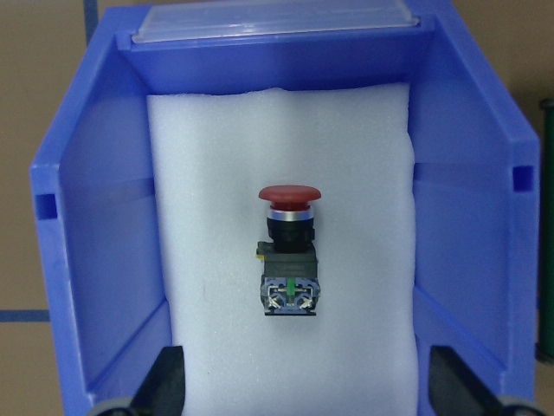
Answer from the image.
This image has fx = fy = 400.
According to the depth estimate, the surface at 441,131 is 22.0 centimetres from the camera.
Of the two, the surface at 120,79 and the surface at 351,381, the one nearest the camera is the surface at 120,79.
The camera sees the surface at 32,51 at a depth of 28.4 centimetres.
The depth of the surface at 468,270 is 20.0 centimetres.
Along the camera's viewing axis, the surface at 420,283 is 26.5 centimetres out.
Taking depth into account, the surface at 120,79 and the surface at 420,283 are 22.2 centimetres apart.
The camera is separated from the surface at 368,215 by 26.9 centimetres.
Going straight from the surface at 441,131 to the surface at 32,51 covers 28.0 centimetres.
